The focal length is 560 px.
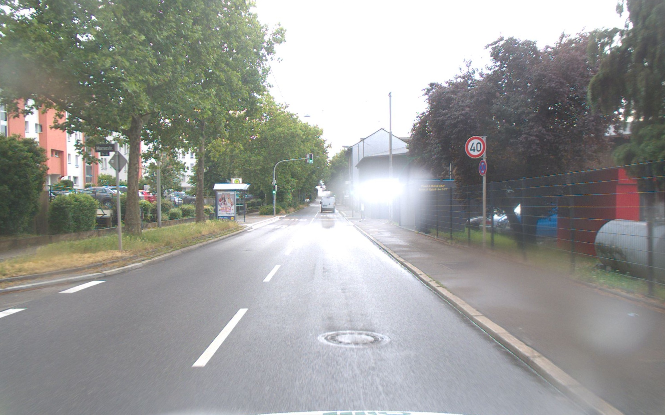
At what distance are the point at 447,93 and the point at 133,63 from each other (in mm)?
9274

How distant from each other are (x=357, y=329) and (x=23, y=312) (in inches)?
193

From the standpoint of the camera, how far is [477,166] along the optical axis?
1832cm

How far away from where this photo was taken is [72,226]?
83.1 feet

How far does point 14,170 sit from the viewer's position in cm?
2087

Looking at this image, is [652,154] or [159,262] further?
[159,262]

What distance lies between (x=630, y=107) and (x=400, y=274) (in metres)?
5.62

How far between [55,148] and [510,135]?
6172 centimetres

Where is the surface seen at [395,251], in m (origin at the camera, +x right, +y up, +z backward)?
(1.81, -1.44, -17.65)

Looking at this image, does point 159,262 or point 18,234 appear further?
point 18,234

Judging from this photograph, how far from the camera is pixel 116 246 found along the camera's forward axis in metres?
15.3

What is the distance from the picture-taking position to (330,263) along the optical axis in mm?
14605

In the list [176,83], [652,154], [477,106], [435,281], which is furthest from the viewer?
[176,83]

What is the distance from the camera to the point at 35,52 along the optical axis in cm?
1256

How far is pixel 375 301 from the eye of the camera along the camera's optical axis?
898 centimetres

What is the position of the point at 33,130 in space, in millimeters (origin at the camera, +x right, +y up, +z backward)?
(-33750, 7764, -62000)

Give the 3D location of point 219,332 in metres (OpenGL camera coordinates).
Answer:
(-1.42, -1.47, -6.70)

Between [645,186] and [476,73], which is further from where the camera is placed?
[476,73]

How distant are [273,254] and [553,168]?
8.58 meters

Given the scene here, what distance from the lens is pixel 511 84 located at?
1686cm

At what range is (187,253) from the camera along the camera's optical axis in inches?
677

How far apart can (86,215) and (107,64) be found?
15109mm

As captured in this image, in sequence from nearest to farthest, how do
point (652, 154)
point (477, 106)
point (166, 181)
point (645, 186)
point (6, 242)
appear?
point (652, 154) → point (645, 186) → point (477, 106) → point (6, 242) → point (166, 181)
